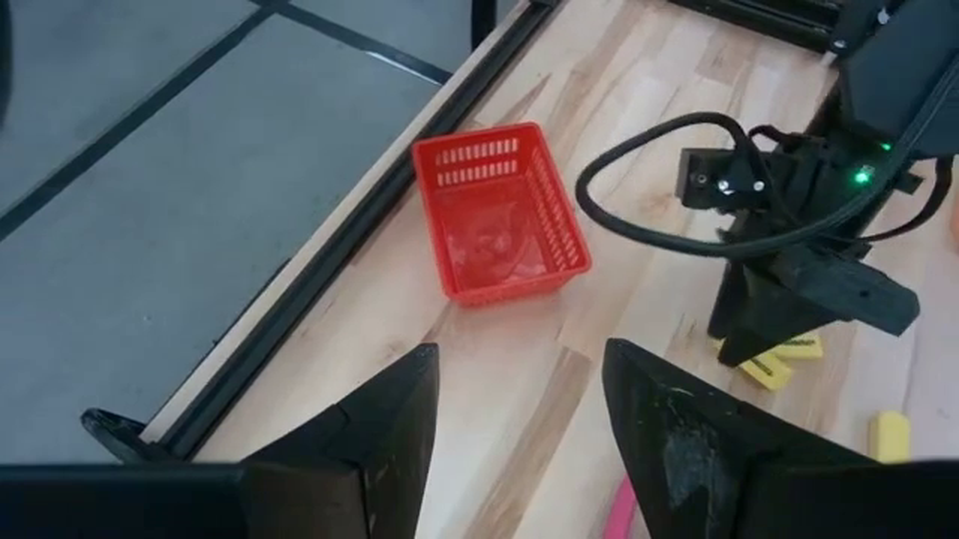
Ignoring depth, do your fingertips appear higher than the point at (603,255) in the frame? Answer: no
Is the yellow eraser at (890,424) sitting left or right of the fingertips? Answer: right
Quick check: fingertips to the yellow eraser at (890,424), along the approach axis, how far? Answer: approx. 20.7 centimetres
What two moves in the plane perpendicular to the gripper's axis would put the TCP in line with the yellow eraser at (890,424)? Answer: right: 29.9 centimetres and down: 17.6 centimetres
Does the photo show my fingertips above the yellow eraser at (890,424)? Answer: yes
